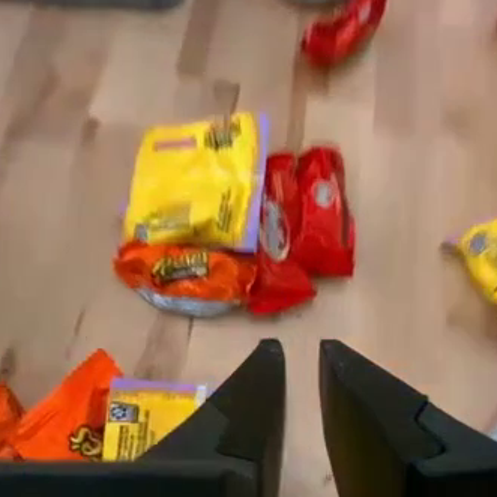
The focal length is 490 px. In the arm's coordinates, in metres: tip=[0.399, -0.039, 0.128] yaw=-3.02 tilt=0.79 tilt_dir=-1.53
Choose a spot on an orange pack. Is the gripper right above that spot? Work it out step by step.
Orange pack: pixel (183, 278)
Going straight down, the gripper lands at: (257, 434)
Error right in the picture ~ -0.039 m
Error up in the picture ~ 0.071 m
Picture right, in the arm's axes = (cos(yaw), sin(yaw)) = (cos(-3.02), sin(-3.02)) = (-0.993, -0.121)
Picture up, in the arm's axes = (-sin(yaw), cos(yaw)) = (0.121, -0.993)
Move = error right * picture right + error up * picture up = -0.039 * (-0.993, -0.121) + 0.071 * (0.121, -0.993) = (0.047, -0.066) m
Goal = tip + move = (0.399, -0.039) + (0.047, -0.066) = (0.446, -0.105) m
Length of the move = sqrt(0.047**2 + (-0.066)**2) = 0.081 m
Lined up (within 0.02 m)? 0.081 >= 0.02, so no
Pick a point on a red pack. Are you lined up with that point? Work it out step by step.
Red pack: pixel (307, 210)
Going straight down, the gripper lands at: (257, 434)
Error right in the picture ~ 0.023 m
Error up in the picture ~ 0.109 m
Picture right, in the arm's axes = (cos(yaw), sin(yaw)) = (cos(-3.02), sin(-3.02)) = (-0.993, -0.121)
Picture up, in the arm's axes = (-sin(yaw), cos(yaw)) = (0.121, -0.993)
Move = error right * picture right + error up * picture up = 0.023 * (-0.993, -0.121) + 0.109 * (0.121, -0.993) = (-0.010, -0.111) m
Goal = tip + move = (0.399, -0.039) + (-0.010, -0.111) = (0.389, -0.150) m
Length of the move = sqrt((-0.010)**2 + (-0.111)**2) = 0.111 m
Lined up (within 0.02 m)? 0.111 >= 0.02, so no
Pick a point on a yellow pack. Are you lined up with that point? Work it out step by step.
Yellow pack: pixel (197, 179)
Going straight down, the gripper lands at: (257, 434)
Error right in the picture ~ -0.034 m
Error up in the picture ~ 0.123 m
Picture right, in the arm's axes = (cos(yaw), sin(yaw)) = (cos(-3.02), sin(-3.02)) = (-0.993, -0.121)
Picture up, in the arm's axes = (-sin(yaw), cos(yaw)) = (0.121, -0.993)
Move = error right * picture right + error up * picture up = -0.034 * (-0.993, -0.121) + 0.123 * (0.121, -0.993) = (0.049, -0.118) m
Goal = tip + move = (0.399, -0.039) + (0.049, -0.118) = (0.448, -0.157) m
Length of the move = sqrt(0.049**2 + (-0.118)**2) = 0.128 m
Lined up (within 0.02 m)? 0.128 >= 0.02, so no
